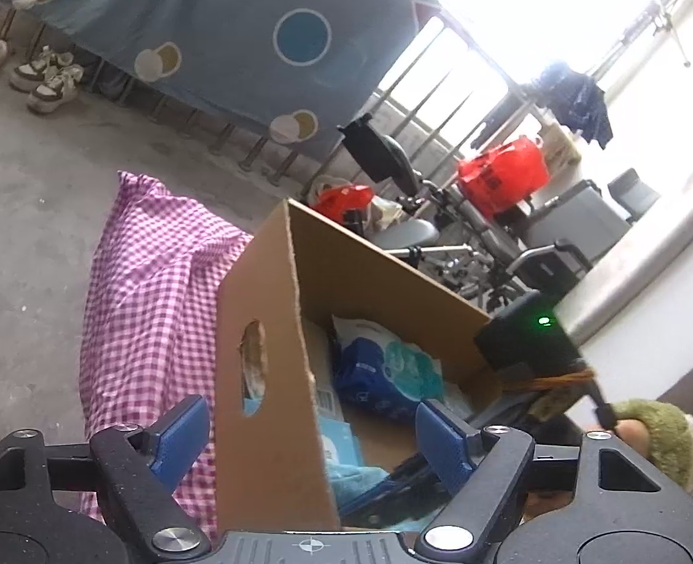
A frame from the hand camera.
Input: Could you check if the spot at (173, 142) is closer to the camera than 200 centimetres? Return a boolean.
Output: True
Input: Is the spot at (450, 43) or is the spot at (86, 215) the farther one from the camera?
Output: The spot at (450, 43).
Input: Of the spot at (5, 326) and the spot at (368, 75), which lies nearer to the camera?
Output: The spot at (5, 326).
